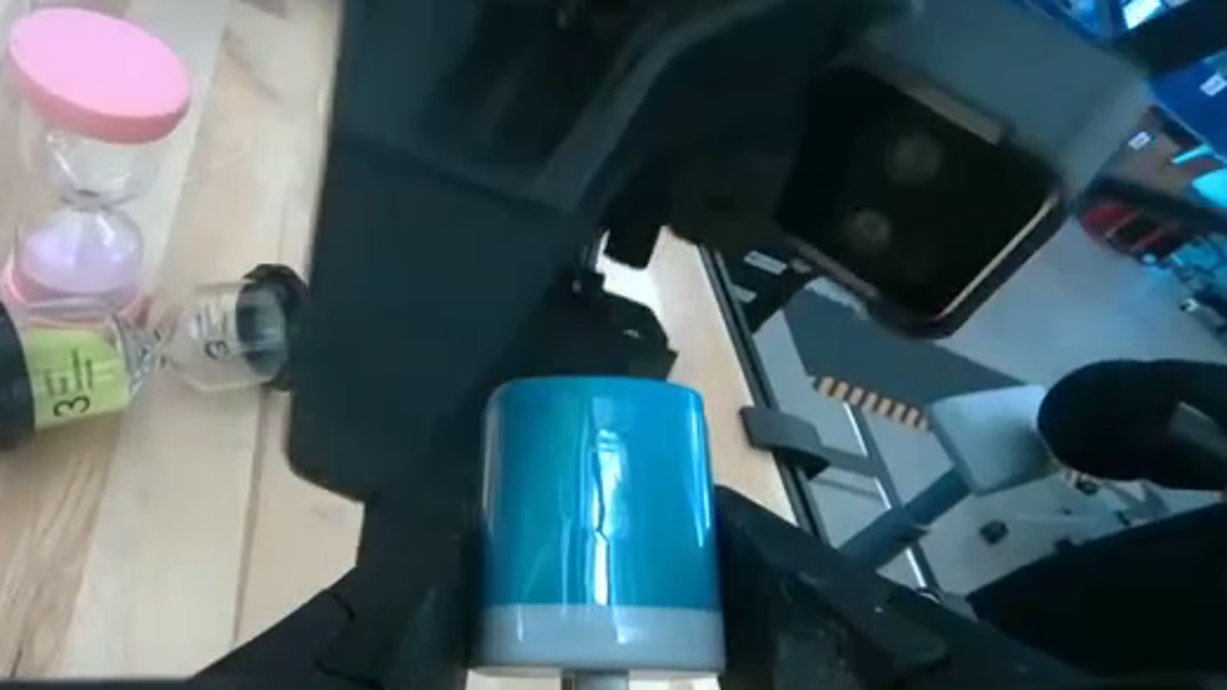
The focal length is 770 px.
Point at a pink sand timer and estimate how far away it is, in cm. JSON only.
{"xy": [100, 76], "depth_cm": 20.0}
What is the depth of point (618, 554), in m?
0.086
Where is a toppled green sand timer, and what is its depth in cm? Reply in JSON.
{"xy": [57, 361], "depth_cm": 21.7}
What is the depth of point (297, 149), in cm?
37.8
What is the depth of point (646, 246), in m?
0.159
